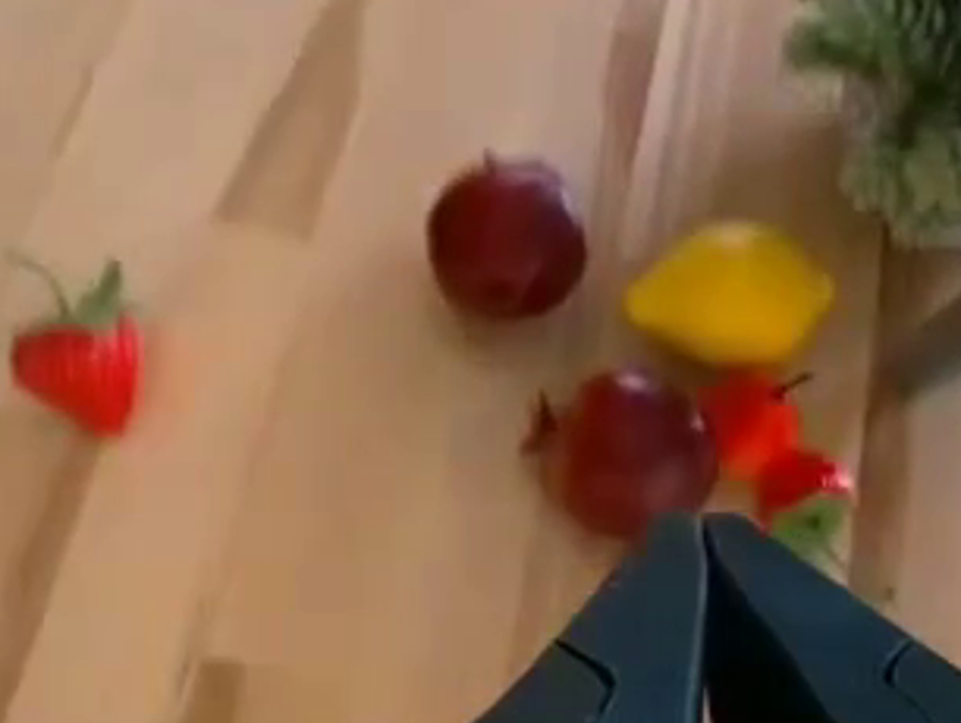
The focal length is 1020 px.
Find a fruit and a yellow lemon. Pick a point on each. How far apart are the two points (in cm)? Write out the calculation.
Fruit: at (510, 253), depth ≈ 28.1 cm
Yellow lemon: at (733, 297), depth ≈ 28.7 cm
Difference in the image plane ≈ 6.3 cm
Depth difference = 28.7 − 28.1 = 0.6 cm
Straight-line distance = √(difference in the image plane² + depth difference²) = √(6.3² + 0.6²) = 6.3 cm
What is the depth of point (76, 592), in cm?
27.2
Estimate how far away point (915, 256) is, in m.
0.34
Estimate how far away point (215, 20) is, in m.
0.33
